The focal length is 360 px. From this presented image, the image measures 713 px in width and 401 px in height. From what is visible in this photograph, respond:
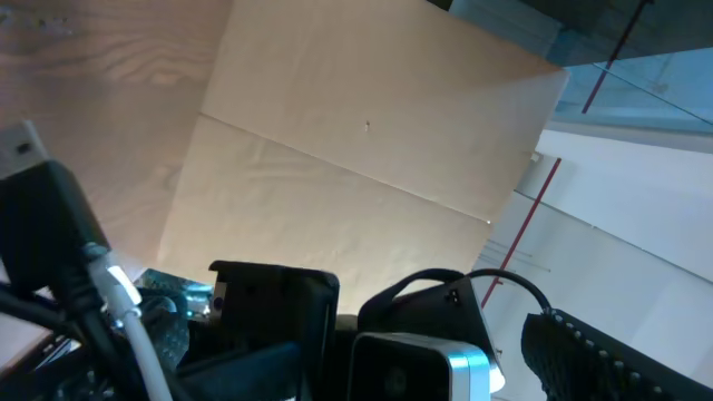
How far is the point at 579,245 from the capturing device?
284.2cm

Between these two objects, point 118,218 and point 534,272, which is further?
point 534,272

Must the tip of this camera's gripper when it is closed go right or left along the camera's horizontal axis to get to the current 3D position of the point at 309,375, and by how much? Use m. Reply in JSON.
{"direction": "left", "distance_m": 0.018}

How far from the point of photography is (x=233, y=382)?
110 millimetres

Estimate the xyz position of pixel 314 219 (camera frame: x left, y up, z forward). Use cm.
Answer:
(11.1, -4.7, 90.7)

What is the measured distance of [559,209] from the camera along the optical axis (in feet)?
9.81

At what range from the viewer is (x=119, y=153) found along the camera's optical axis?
1.727 feet

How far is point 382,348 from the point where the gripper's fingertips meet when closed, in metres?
0.03

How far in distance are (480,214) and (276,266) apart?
0.86 meters

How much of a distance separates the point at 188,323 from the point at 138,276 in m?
0.83

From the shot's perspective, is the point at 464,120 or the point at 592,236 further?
the point at 592,236

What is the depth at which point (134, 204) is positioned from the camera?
0.64 meters

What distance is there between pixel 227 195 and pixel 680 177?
2.17m

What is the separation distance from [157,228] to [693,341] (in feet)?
9.03

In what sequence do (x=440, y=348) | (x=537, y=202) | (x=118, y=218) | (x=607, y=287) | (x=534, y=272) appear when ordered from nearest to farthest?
(x=440, y=348)
(x=118, y=218)
(x=607, y=287)
(x=537, y=202)
(x=534, y=272)

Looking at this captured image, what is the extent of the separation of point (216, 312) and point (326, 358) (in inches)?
2.04

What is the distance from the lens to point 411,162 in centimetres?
88.4

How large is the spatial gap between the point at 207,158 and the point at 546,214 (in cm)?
304.9

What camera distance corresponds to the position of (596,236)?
2671mm

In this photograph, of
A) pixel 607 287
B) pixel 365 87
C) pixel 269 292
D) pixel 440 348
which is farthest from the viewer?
pixel 607 287

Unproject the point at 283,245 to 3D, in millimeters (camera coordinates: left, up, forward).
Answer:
(192, -113, 920)

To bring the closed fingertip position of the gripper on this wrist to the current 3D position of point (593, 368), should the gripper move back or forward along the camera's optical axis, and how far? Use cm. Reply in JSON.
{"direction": "back", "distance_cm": 2.0}

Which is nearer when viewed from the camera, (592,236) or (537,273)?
(592,236)

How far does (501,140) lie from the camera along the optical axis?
0.89 metres

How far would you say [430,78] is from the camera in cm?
83.4

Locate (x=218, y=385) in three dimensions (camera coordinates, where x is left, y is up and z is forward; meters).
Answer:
(0.041, -0.055, 0.106)

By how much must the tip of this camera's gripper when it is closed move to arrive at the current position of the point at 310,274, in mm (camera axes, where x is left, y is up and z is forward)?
(20, 3, 57)
